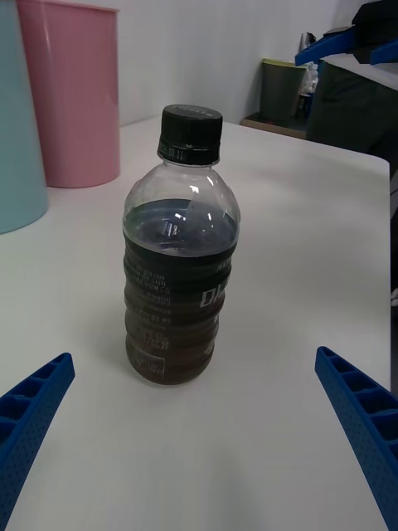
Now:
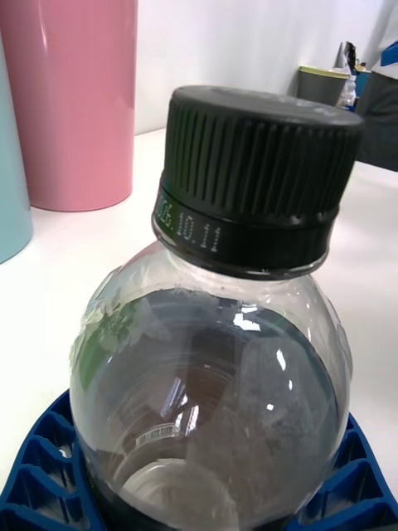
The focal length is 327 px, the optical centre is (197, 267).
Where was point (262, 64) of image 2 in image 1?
[226, 59]
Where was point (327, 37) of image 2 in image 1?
[287, 30]
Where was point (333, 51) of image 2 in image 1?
[296, 42]
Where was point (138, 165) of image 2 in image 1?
[123, 152]
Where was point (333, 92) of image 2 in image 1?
[295, 81]
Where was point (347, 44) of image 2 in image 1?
[308, 34]
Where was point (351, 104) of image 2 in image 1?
[313, 91]
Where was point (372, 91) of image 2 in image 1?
[323, 80]
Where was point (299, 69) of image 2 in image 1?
[262, 61]
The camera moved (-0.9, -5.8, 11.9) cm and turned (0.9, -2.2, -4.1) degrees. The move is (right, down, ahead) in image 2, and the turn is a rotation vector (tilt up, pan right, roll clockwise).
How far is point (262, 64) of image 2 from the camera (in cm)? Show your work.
In image 1: (226, 59)
Lens distortion: small
Without the rotation = (226, 59) rotated by (-0.9, 2.2, 4.1) degrees = (253, 68)
Parallax in x = 253 − 262 = -9 px, too small to triangulate
Depth ≈ 103.4 cm
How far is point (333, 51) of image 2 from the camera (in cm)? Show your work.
In image 1: (296, 42)
Lens distortion: small
Without the rotation = (296, 42) rotated by (-0.9, 2.2, 4.1) degrees = (325, 55)
Parallax in x = 325 − 333 = -8 px, too small to triangulate
Depth ≈ 170.4 cm
